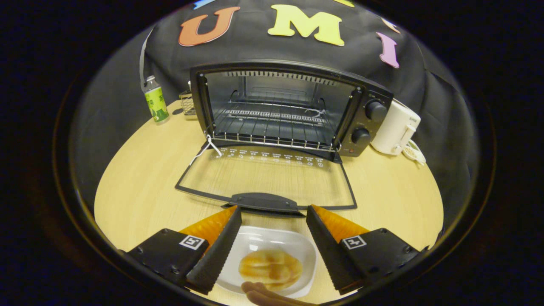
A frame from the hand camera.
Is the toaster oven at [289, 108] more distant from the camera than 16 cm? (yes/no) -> Yes.
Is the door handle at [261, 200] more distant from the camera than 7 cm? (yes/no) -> Yes.
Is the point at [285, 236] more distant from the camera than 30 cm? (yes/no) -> No.
